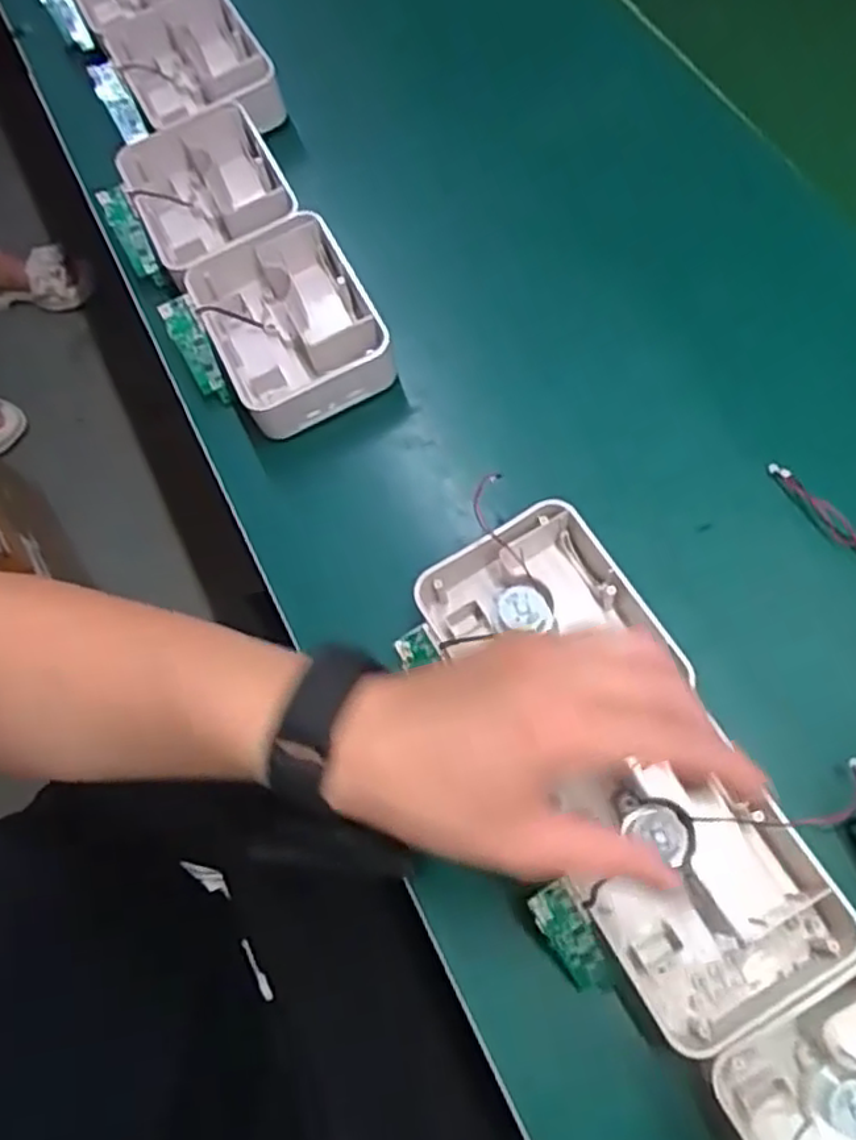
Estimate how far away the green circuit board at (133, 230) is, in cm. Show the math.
Endpoints: (104, 189), (159, 287)
Actual size ≈ 7.9 cm
Size in the image = sqrt((159 - 104)^2 + (287 - 189)^2) = 112 px
Focal length ≈ 820 px
Depth = focal length * actual size / size in the image = 820 * 7.9 / 112 = 57.8 cm
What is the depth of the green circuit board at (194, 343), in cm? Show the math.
Endpoints: (172, 298), (225, 404)
Actual size ≈ 7.7 cm
Size in the image = sqrt((225 - 172)^2 + (404 - 298)^2) = 119 px
Depth = focal length * actual size / size in the image = 820 * 7.7 / 119 = 53.1 cm
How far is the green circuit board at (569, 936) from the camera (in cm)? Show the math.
Endpoints: (544, 886), (595, 989)
Actual size ≈ 5.4 cm
Size in the image = sqrt((595 - 544)^2 + (989 - 886)^2) = 115 px
Depth = focal length * actual size / size in the image = 820 * 5.4 / 115 = 38.5 cm
